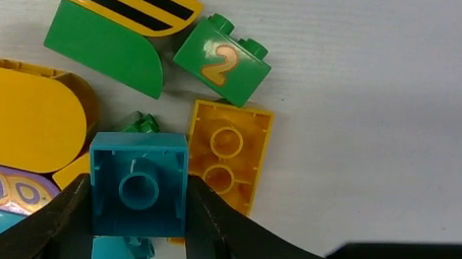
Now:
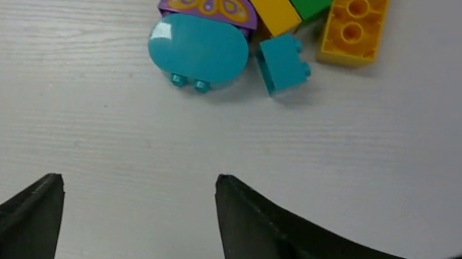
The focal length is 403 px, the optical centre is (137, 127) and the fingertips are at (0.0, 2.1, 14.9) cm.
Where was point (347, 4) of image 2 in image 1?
[204, 173]
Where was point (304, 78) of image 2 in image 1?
out of view
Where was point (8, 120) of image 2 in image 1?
out of view
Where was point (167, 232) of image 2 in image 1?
out of view
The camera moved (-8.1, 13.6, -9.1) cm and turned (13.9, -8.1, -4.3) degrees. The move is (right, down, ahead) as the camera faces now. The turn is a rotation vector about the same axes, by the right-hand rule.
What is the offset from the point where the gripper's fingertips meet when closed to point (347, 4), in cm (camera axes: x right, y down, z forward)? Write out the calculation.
Match in image 1: (204, 173)
Lens distortion: small
With the camera's turn undone = (204, 173) rotated by (-13.9, 8.1, 4.3) degrees = (263, 288)
Shift in y = 288 − 4 = 284 px
Pixels from centre = 288 − 127 = 161 px
Depth = (focal length × move down − pixels from centre × move ahead) ÷ shift = (403 × 13.6 − 161 × (-9.1)) ÷ 284 = (5480.8 − (-1465.1)) ÷ 284 = 6945.9 ÷ 284 = 24.5 cm
Right of the camera ≈ 12.9 cm
Down from the camera ≈ -7.6 cm
Offset = (right, down, depth) − fingertips = (12.9, -7.6, 24.5) − (0.0, 2.1, 14.9) = (12.9, -9.7, 9.6) cm
Between the fingers? no
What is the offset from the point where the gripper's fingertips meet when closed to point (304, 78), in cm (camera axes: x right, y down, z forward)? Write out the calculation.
Match in image 1: out of view, so can't triangulate
Depth by eye ≈ 23.5 cm
Right of the camera = (x − centre x) × depth ÷ focal length = (304 − 137) × 23.5 ÷ 403 = 9.7 cm
Down from the camera = (y − centre y) × depth ÷ focal length = (78 − 127) × 23.5 ÷ 403 = -2.9 cm
Offset = (right, down, depth) − fingertips = (9.7, -2.9, 23.5) − (0.0, 2.1, 14.9) = (9.7, -5.0, 8.6) cm
Between the fingers? no
